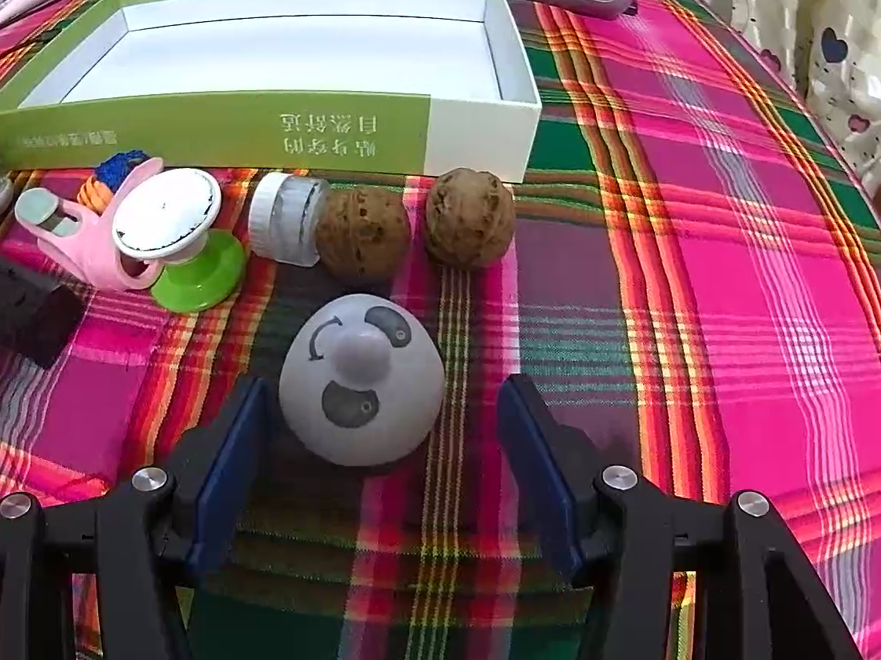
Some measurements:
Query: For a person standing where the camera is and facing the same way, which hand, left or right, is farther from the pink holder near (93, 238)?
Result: right
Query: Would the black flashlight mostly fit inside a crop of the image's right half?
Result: no
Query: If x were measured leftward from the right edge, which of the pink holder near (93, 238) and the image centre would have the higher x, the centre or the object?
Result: the object
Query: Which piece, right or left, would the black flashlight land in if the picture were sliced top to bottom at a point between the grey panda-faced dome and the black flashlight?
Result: left
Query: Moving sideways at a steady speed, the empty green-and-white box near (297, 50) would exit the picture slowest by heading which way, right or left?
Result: right
